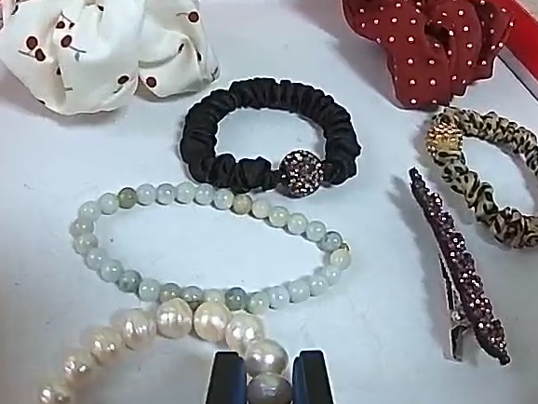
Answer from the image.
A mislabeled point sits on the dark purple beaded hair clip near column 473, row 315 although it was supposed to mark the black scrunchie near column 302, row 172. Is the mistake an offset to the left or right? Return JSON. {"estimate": "right"}
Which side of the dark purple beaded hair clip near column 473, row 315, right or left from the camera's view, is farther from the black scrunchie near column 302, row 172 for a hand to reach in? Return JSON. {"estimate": "right"}
